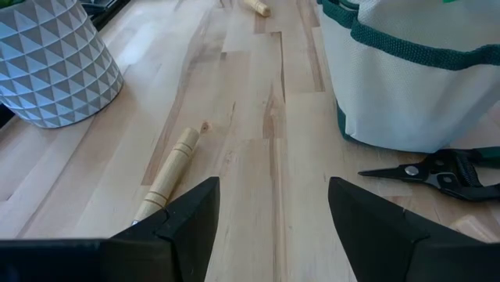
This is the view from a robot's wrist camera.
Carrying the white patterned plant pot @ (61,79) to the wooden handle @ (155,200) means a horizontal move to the right in the frame.
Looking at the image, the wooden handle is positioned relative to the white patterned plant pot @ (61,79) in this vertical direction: down.
